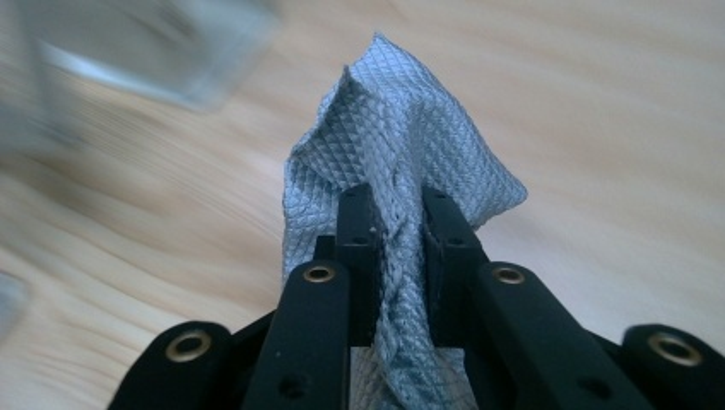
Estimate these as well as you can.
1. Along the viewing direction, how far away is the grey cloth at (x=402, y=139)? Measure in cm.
That's 10.6 cm.
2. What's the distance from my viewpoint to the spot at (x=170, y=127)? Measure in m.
The depth is 0.187 m.
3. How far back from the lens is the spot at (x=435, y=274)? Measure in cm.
I'd estimate 8.5 cm.
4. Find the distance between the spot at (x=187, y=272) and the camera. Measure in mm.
150 mm, roughly.
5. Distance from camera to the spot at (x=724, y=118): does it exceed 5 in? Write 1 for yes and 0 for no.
1
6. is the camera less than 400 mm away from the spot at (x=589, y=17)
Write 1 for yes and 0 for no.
1
